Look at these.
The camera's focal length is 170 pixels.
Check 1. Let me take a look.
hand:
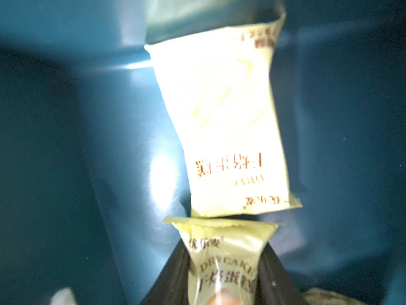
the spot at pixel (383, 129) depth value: 79 millimeters.
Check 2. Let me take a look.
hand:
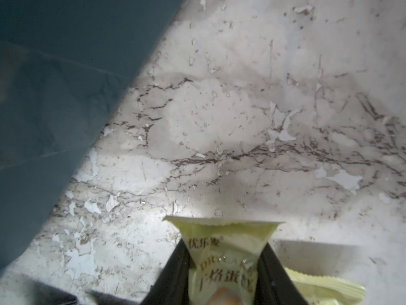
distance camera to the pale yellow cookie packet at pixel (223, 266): 76 millimeters.
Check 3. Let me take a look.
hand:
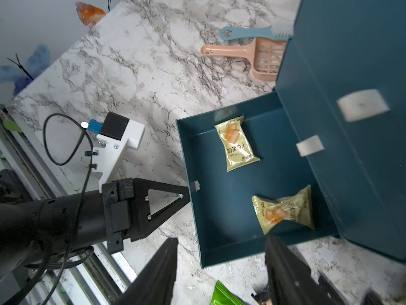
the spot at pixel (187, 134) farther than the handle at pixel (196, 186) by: 46 millimeters.
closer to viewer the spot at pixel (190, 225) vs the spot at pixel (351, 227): The spot at pixel (351, 227).
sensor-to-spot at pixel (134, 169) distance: 315 millimeters.
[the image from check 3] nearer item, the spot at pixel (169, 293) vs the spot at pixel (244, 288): The spot at pixel (169, 293).
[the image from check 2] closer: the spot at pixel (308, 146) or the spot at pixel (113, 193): The spot at pixel (308, 146).
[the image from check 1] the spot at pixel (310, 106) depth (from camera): 80 millimeters.
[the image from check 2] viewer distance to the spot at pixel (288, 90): 103 millimeters.
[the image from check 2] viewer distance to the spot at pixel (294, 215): 116 millimeters.
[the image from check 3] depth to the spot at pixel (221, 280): 247 millimeters.
